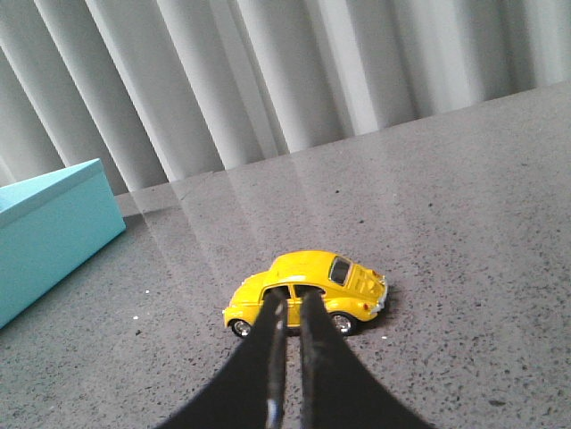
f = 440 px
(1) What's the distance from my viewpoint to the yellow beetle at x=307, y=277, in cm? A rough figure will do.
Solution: 26 cm
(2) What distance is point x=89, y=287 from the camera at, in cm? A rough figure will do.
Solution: 46 cm
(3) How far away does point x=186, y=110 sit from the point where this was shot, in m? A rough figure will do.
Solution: 0.74 m
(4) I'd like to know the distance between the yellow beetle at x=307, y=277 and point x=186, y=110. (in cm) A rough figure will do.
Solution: 56 cm
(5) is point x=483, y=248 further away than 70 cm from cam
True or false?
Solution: False
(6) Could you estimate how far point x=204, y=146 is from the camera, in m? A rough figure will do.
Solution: 0.77 m
